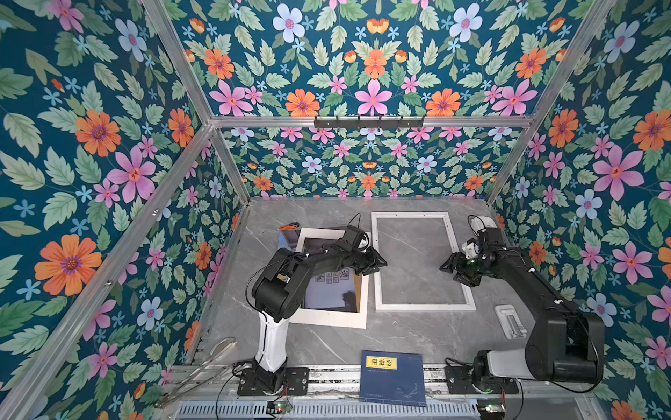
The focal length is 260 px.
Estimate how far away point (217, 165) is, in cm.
104.2
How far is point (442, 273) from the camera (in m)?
0.976
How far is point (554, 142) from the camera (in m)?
0.870
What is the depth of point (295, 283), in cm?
52.9
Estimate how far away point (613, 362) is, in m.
0.678
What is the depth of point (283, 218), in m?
1.150
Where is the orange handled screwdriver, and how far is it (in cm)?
(292, 225), 109.8 cm
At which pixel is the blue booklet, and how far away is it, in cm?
(387, 377), 75.4 cm
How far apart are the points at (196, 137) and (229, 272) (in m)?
0.503
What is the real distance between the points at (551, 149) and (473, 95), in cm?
32.8
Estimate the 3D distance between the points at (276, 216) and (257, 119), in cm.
41.4
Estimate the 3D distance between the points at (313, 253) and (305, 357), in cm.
38.1
